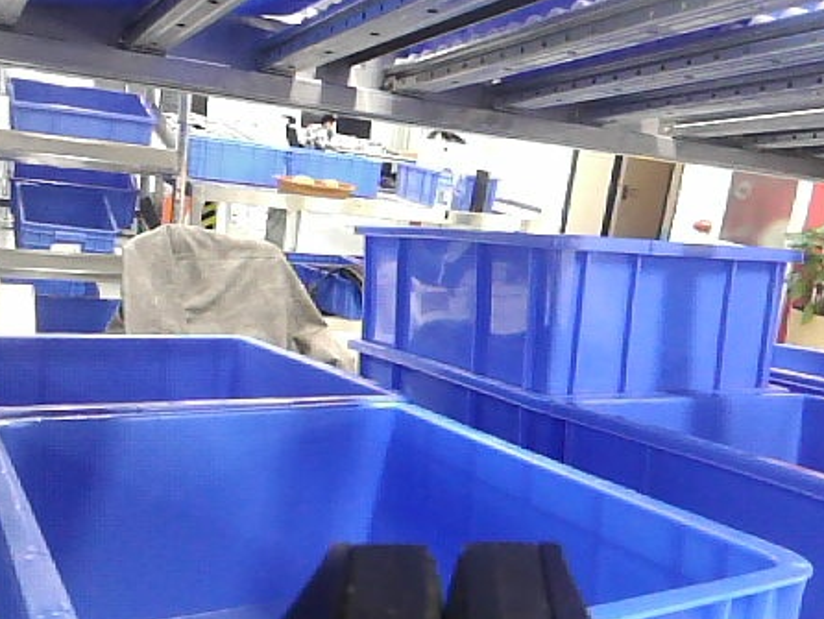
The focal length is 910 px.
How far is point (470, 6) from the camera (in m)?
0.74
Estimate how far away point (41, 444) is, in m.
0.60
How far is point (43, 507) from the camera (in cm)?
61.2
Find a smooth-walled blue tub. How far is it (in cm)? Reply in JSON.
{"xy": [540, 313], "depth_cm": 85.4}
